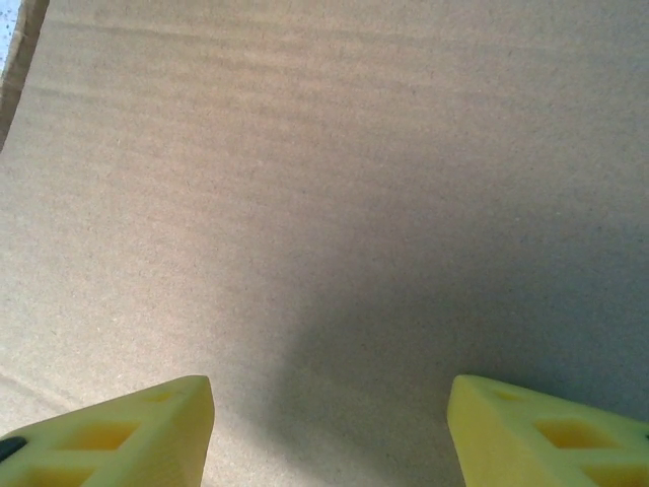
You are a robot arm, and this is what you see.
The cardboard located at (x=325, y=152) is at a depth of 11cm.
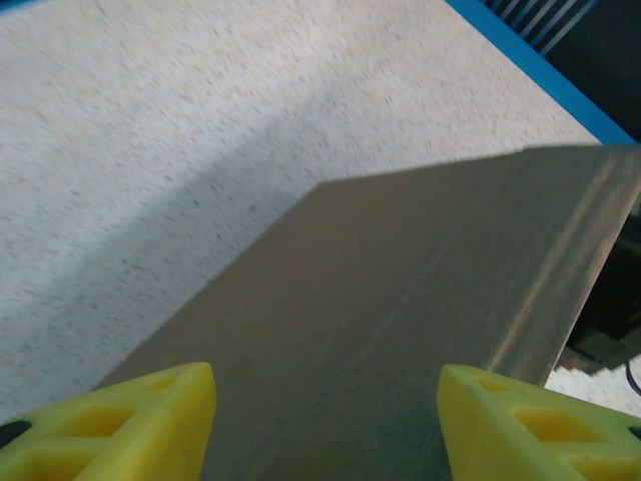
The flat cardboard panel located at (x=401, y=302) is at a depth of 14cm.
